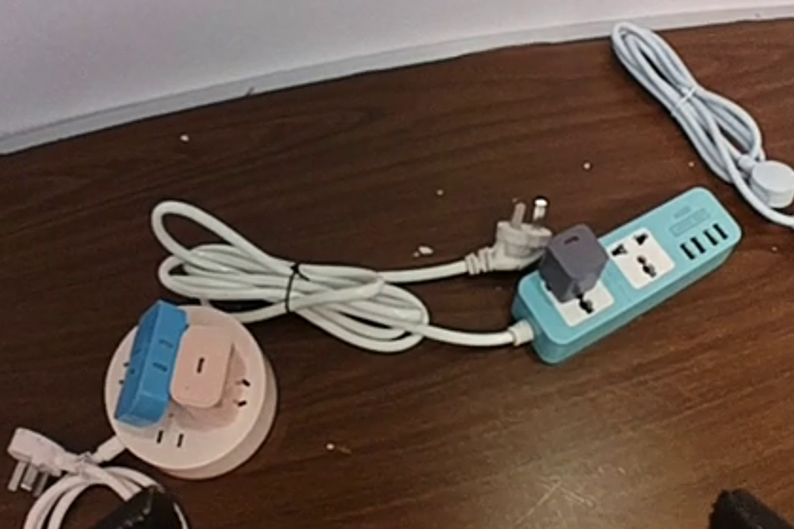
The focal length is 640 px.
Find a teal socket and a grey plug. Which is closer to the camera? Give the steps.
Teal socket: at (630, 267), depth ≈ 37.9 cm
Grey plug: at (571, 263), depth ≈ 34.3 cm
Compare the depths: 34.3 < 37.9
Answer: grey plug
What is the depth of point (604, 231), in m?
0.430
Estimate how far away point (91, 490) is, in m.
0.321
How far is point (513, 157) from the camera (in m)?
0.467
